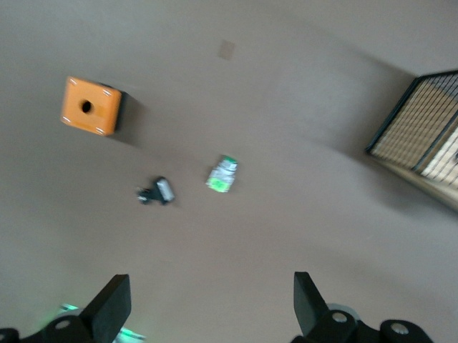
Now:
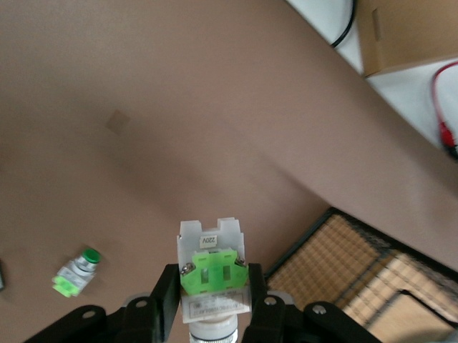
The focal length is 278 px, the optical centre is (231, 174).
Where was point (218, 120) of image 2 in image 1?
[306, 25]
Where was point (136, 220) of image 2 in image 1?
[256, 126]
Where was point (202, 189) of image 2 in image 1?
[304, 88]
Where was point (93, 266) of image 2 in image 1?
[234, 165]
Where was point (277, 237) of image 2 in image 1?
[372, 115]
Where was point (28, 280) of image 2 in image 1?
[187, 189]
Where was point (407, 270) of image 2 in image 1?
out of view
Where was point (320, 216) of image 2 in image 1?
[408, 87]
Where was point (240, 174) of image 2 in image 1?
[332, 68]
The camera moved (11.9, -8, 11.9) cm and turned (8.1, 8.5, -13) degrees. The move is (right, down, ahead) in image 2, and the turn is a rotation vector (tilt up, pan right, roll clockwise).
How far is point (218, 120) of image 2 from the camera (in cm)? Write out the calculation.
Match in image 1: (306, 25)
Lens distortion: small
Corrected for the turn = (306, 25) rotated by (-8.1, -8.5, 13) degrees = (285, 90)
Disparity in x = 285 - 218 = 67 px
Pixels from centre = 285 - 231 = 54 px
Depth = (focal length * move right - pixels from centre * move ahead) / disparity = (278 * 11.9 - 54 * 11.9) / 67 = (3308.2 - 642.6) / 67 = 2665.6 / 67 = 39.8 cm
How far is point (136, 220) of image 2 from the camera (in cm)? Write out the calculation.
Match in image 1: (256, 126)
Lens distortion: small
Corrected for the turn = (256, 126) rotated by (-8.1, -8.5, 13) degrees = (220, 168)
Disparity in x = 220 - 136 = 84 px
Pixels from centre = 220 - 231 = -11 px
Depth = (focal length * move right - pixels from centre * move ahead) / disparity = (278 * 11.9 - (-11) * 11.9) / 84 = (3308.2 - (-130.9)) / 84 = 3439.1 / 84 = 40.9 cm
